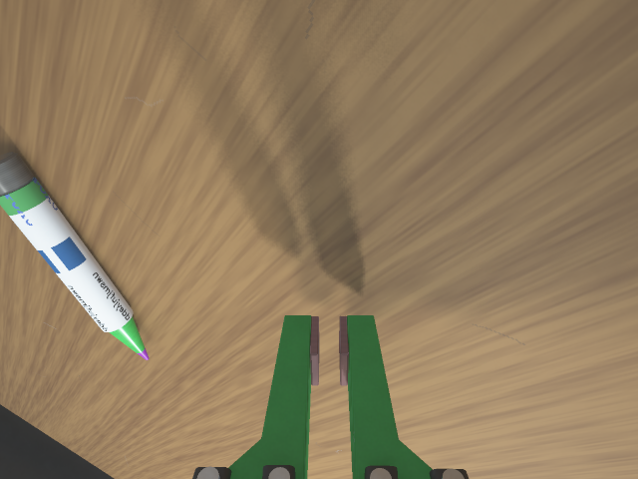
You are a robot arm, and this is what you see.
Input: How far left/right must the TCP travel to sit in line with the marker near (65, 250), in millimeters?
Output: Left: 108 millimetres
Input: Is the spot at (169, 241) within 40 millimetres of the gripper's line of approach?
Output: No
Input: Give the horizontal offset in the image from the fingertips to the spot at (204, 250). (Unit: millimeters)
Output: Left: 46 millimetres
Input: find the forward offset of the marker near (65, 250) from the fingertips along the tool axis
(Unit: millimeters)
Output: 40 millimetres
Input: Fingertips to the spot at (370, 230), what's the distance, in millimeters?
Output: 38 millimetres
